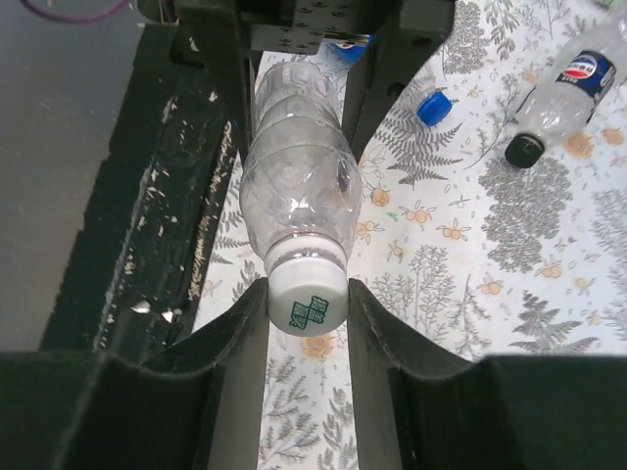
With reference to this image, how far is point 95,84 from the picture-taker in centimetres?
44.3

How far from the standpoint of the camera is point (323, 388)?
1.098ft

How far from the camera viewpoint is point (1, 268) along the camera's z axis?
0.382 m

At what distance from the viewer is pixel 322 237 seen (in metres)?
0.143

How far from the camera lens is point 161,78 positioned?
1.446ft

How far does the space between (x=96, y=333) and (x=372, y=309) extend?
1.114 feet

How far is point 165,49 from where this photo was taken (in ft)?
1.486

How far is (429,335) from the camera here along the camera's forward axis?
0.343 m

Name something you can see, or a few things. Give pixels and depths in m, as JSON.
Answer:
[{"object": "bottle cap", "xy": [308, 304], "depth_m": 0.132}, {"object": "loose blue cap", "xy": [432, 106], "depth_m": 0.361}, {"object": "blue-labelled bottle", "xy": [572, 82], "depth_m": 0.345}, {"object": "dark cap", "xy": [525, 151], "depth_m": 0.354}]

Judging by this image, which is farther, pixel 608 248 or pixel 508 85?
pixel 508 85

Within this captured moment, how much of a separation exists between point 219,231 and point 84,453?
358 mm

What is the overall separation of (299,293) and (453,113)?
0.354m

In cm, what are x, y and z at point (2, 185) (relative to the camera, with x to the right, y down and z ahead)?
(-33.6, -5.8, 41.0)

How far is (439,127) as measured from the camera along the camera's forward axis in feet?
1.326

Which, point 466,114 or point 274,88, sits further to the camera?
point 466,114

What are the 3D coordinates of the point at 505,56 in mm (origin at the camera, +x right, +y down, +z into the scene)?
(214, -205, 427)
